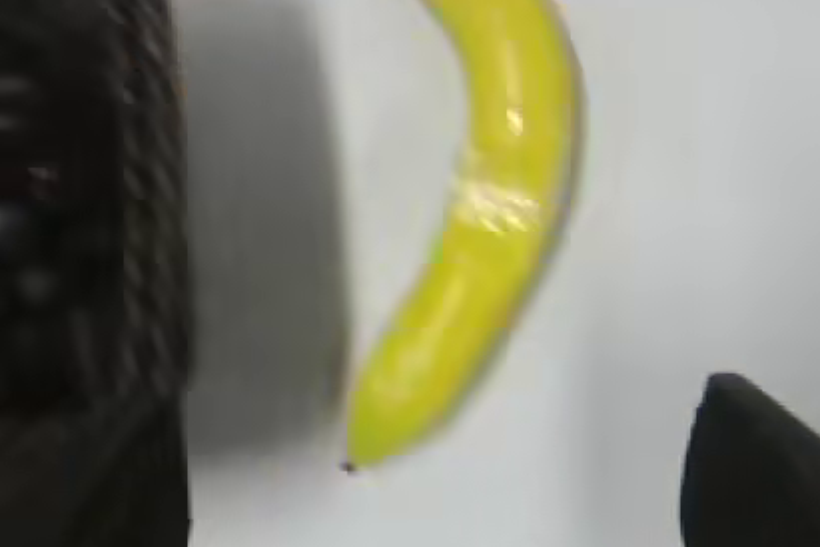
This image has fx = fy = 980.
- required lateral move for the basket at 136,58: left
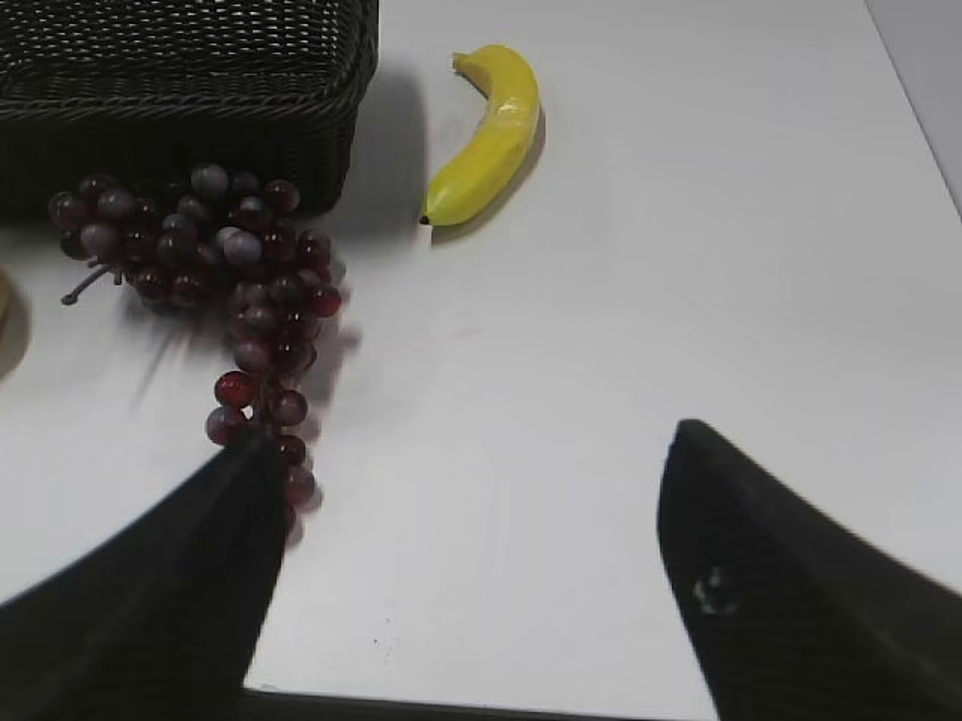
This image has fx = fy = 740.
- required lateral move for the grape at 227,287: left
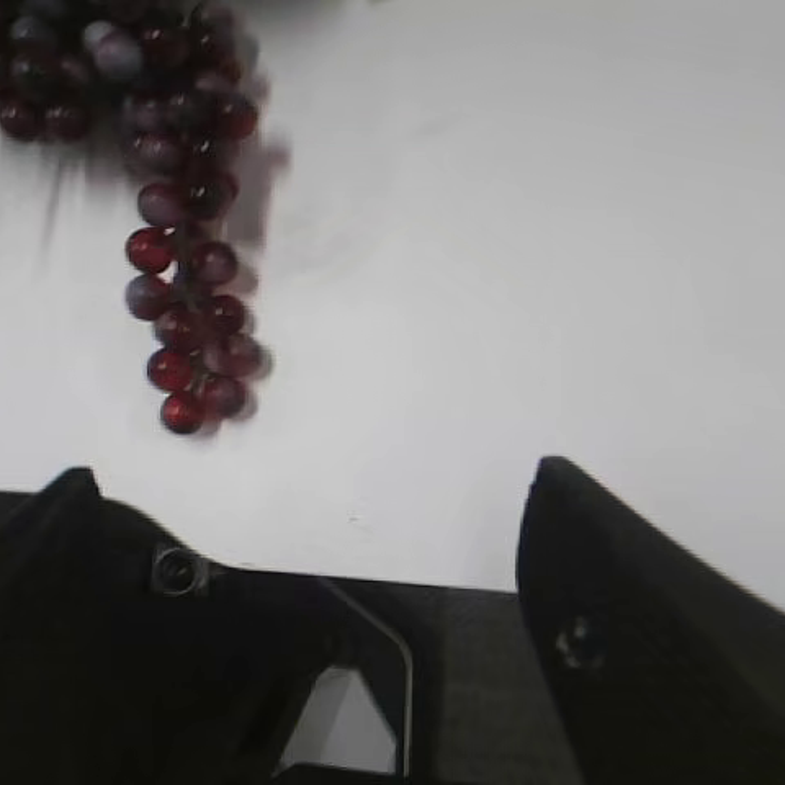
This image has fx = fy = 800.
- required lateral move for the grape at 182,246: left
